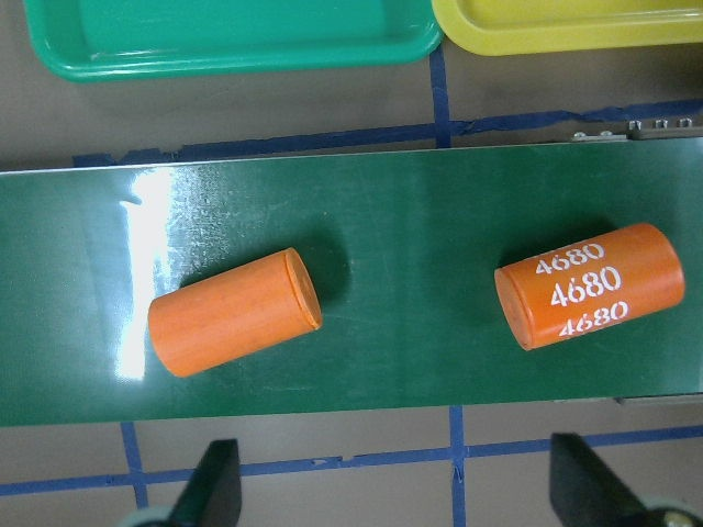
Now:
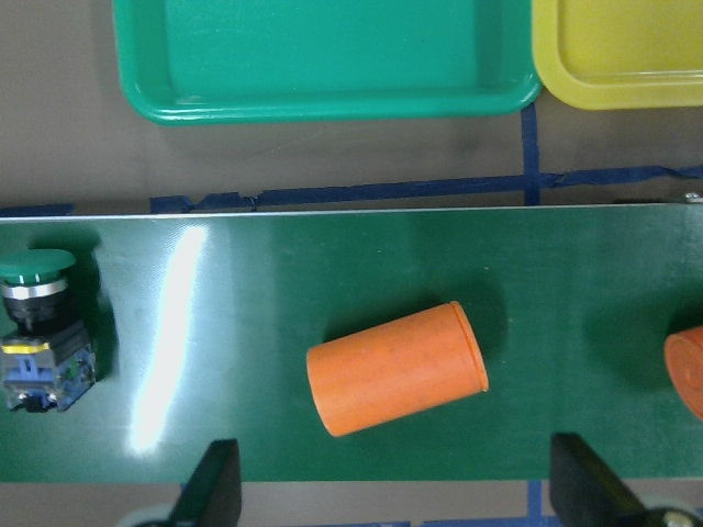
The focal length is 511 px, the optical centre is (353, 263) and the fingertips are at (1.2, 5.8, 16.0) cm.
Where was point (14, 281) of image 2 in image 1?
out of view
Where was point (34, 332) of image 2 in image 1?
out of view
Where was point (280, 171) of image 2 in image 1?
[198, 126]
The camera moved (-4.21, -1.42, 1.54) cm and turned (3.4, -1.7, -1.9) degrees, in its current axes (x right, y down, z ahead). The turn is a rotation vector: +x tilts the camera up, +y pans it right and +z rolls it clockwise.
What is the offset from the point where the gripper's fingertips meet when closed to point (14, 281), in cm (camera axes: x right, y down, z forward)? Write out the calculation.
Same point in image 1: out of view, so can't triangulate
Depth by eye ≈ 24.7 cm
Right of the camera = (x - centre x) · depth / focal length = (14 - 353) · 24.7 / 511 = -16.4 cm
Down from the camera = (y - centre y) · depth / focal length = (281 - 263) · 24.7 / 511 = 0.9 cm
From the fingertips = (right, down, depth) - fingertips = (-16.4, 0.9, 24.7) - (1.2, 5.8, 16.0) = (-17.6, -4.9, 8.7) cm
Between the fingers? no
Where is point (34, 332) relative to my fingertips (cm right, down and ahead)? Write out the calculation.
Same point in image 1: out of view, so can't triangulate
Depth by eye ≈ 24.7 cm
Right of the camera = (x - centre x) · depth / focal length = (34 - 353) · 24.7 / 511 = -15.4 cm
Down from the camera = (y - centre y) · depth / focal length = (332 - 263) · 24.7 / 511 = 3.3 cm
From the fingertips = (right, down, depth) - fingertips = (-15.4, 3.3, 24.7) - (1.2, 5.8, 16.0) = (-16.6, -2.5, 8.7) cm
Between the fingers? no
